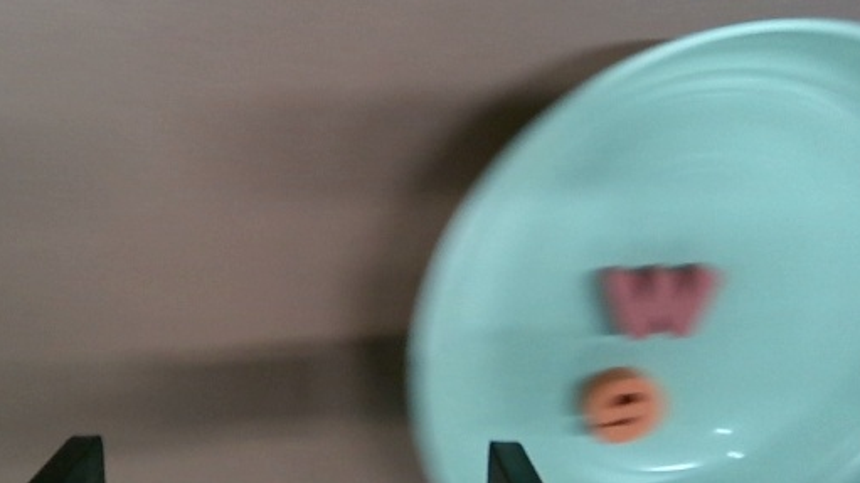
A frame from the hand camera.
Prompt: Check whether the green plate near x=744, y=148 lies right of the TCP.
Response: Yes

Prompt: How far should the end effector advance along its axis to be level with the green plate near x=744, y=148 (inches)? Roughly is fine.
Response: 2 in

